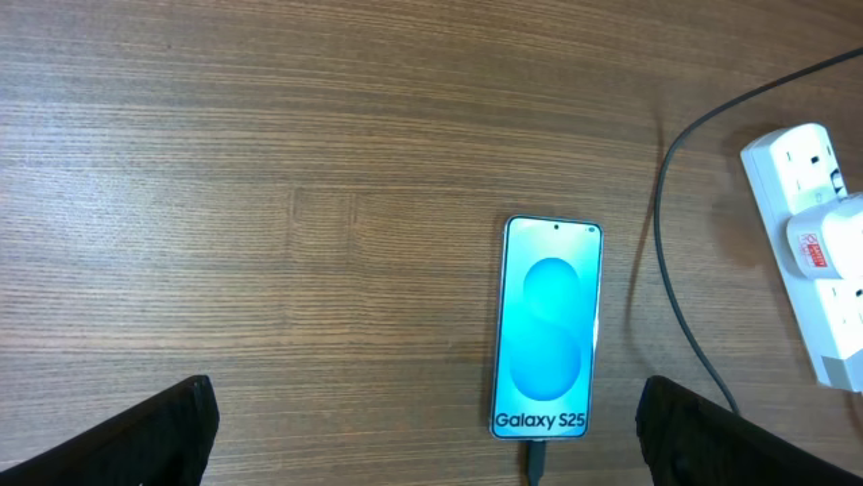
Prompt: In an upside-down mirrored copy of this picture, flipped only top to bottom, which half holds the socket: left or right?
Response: Right.

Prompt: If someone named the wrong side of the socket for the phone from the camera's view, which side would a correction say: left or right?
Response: Left.

